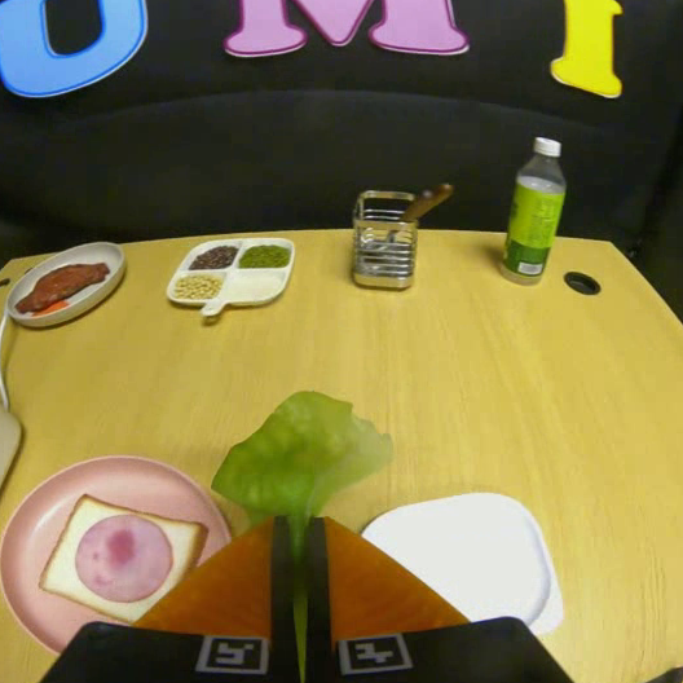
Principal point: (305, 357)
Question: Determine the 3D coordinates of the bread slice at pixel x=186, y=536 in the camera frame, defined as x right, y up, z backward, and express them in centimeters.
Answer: (-8.5, -14.7, -27.1)

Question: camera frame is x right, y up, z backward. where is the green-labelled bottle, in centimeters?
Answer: (26.5, 21.6, -40.0)

